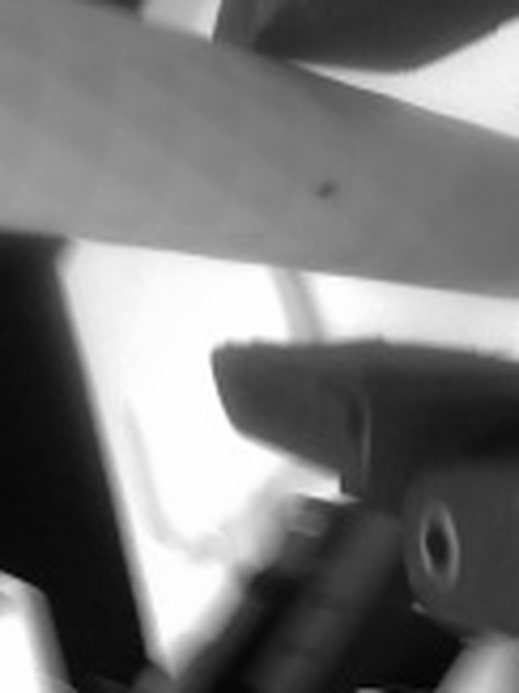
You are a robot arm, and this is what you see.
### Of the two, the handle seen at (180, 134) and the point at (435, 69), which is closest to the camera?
handle seen at (180, 134)

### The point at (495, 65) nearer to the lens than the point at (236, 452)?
yes

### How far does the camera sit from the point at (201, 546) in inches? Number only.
19.7

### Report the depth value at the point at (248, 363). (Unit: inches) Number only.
4.0

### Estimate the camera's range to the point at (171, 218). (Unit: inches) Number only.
3.2

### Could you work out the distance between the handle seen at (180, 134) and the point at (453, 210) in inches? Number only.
1.2

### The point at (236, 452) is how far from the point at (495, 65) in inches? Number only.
9.3

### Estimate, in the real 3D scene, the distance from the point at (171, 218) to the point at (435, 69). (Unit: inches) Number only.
12.3

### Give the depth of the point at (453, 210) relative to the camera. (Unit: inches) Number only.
3.7

